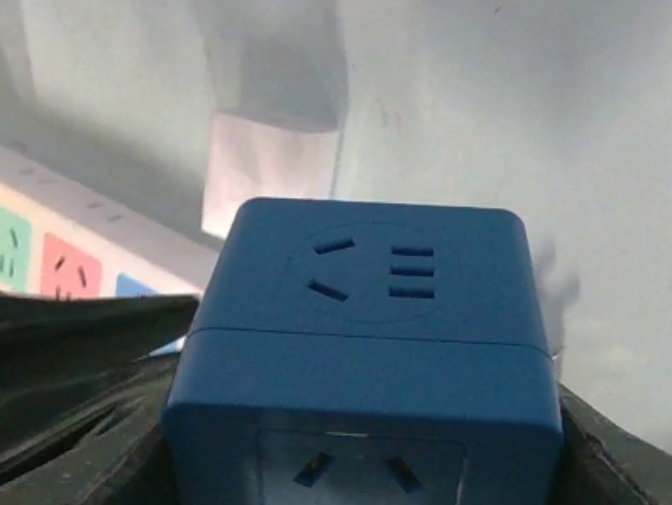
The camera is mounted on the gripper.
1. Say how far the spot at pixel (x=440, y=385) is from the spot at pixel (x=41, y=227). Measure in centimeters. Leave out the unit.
24.0
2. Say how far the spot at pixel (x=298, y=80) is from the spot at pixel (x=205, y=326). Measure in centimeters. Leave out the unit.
15.8
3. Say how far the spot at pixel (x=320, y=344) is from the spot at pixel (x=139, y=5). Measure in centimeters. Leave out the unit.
22.0
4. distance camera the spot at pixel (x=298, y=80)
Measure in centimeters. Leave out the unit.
25.9
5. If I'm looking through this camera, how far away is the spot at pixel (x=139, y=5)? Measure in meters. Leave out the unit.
0.290
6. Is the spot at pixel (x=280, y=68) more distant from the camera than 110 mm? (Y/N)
Y.
